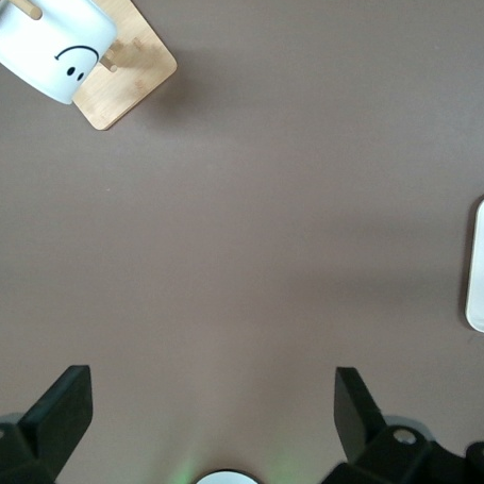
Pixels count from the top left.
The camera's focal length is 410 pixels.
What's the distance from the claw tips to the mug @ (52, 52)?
approximately 31.7 centimetres
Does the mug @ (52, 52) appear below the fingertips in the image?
no
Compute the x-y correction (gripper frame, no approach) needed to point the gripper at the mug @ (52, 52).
left: 14.8 centimetres, then up: 19.8 centimetres
